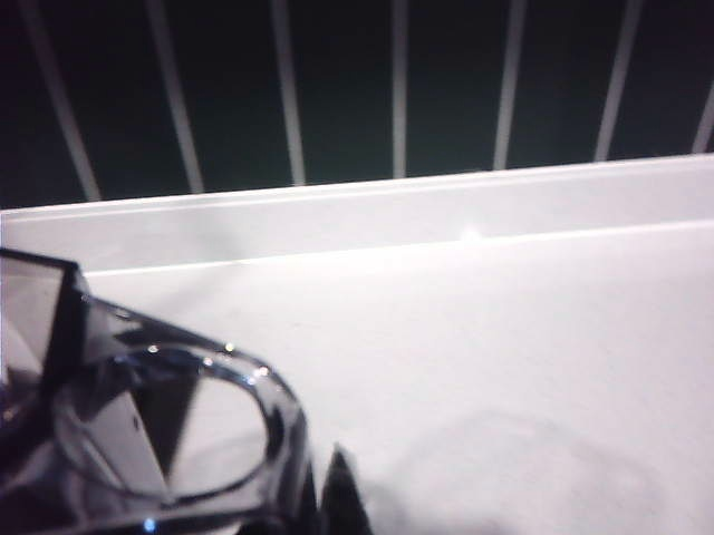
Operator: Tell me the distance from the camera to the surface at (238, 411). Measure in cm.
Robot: That's 27.9 cm.
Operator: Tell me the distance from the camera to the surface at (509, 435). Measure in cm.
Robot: That's 25.5 cm.
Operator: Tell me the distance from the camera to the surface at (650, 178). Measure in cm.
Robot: That's 39.4 cm.
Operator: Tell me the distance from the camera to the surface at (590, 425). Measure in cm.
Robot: That's 25.7 cm.
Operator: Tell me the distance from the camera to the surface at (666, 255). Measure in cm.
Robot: That's 38.4 cm.
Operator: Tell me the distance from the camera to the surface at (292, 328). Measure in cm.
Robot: That's 33.8 cm.
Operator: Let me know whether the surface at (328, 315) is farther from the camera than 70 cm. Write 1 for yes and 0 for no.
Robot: 0
